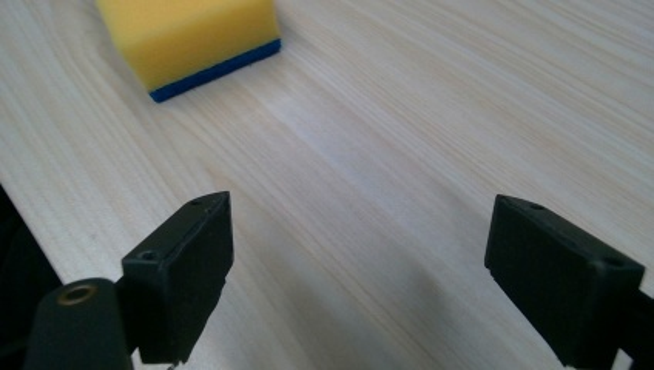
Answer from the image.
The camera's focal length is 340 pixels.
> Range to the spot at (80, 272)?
127 millimetres
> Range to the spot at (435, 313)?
119 millimetres
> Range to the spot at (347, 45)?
175 millimetres
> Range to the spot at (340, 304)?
121 millimetres
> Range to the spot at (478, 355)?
113 millimetres
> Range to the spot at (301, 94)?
162 millimetres
